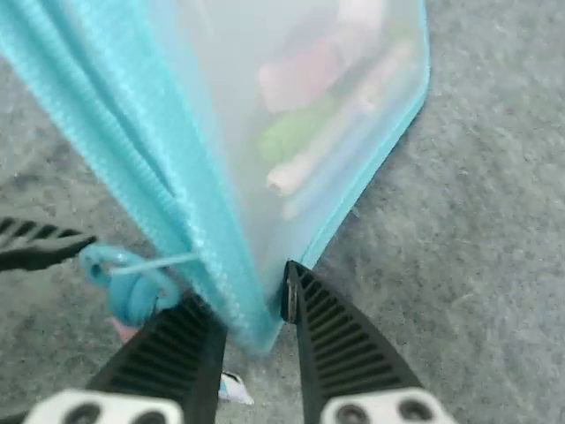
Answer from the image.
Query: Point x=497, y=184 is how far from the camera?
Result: about 24.3 centimeters
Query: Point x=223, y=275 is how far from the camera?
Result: about 9.7 centimeters
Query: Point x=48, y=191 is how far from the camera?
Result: about 19.7 centimeters
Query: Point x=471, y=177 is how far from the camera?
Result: about 24.1 centimeters
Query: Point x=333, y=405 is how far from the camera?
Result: about 7.2 centimeters
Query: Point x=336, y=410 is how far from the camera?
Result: about 7.1 centimeters
